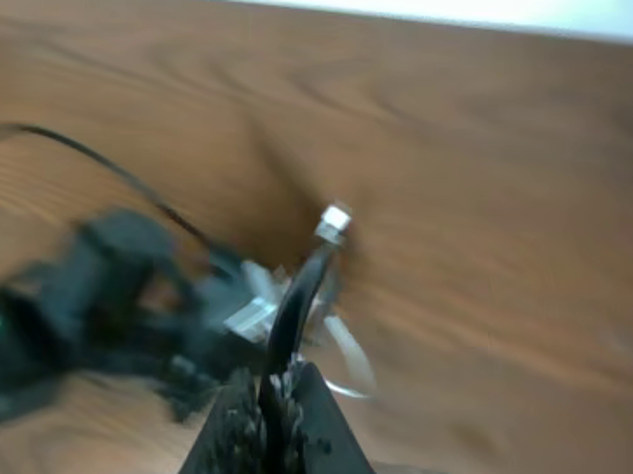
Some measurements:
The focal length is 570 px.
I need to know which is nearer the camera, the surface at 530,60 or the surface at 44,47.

the surface at 530,60

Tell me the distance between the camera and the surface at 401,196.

578mm.

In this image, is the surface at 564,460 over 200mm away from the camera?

yes

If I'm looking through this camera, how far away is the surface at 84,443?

Around 547mm.

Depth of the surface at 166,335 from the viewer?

About 409mm.

